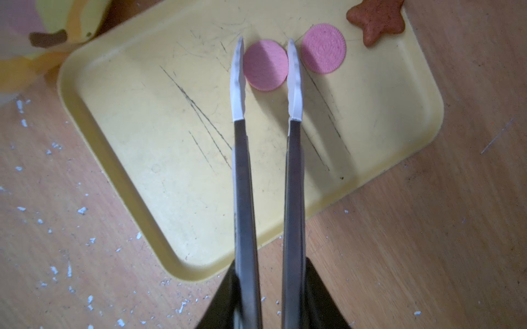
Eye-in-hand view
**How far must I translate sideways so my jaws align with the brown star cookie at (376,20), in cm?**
right by 9.8

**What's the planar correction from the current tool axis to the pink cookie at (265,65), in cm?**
left by 0.2, then up by 8.7

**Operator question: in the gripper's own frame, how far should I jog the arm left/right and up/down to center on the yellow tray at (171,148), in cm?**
left by 9.2, then up by 2.1

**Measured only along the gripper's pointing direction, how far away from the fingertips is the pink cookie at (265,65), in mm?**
125

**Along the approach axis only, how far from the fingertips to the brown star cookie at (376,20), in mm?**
142

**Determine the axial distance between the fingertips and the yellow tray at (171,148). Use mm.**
98

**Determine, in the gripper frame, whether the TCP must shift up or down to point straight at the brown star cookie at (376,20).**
up

